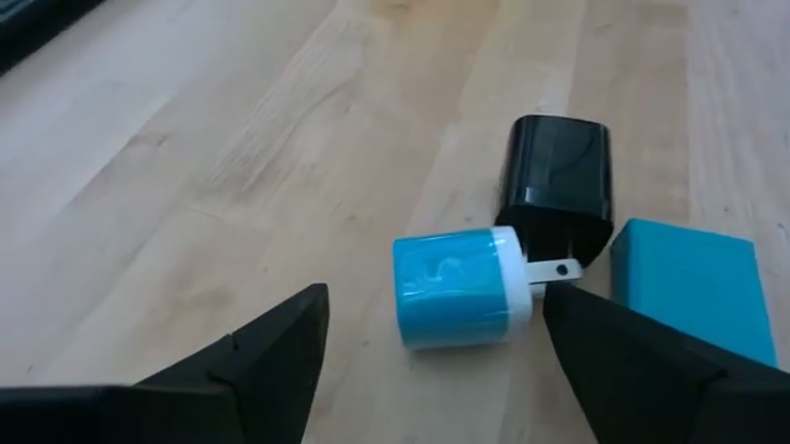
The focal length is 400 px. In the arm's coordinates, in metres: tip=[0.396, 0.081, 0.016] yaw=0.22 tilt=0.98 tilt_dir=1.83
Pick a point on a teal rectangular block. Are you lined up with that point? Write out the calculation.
Teal rectangular block: at (684, 270)
Spot straight below the gripper: (435, 295)
Offset right in the image ≈ 0.070 m
Offset up in the image ≈ 0.007 m
Image right, in the arm's axes = (cos(yaw), sin(yaw)) = (cos(0.22), sin(0.22)) = (0.976, 0.218)
Image up, in the arm's axes = (-sin(yaw), cos(yaw)) = (-0.218, 0.976)
Move = offset right × image right + offset up × image up = 0.070 × (0.976, 0.218) + 0.007 × (-0.218, 0.976) = (0.067, 0.022) m
Goal = tip + move = (0.396, 0.081) + (0.067, 0.022) = (0.463, 0.103) m
Distance to move = √(0.067² + 0.022²) = 0.071 m
Lined up (within 0.02 m)? 0.071 ≥ 0.02, so no
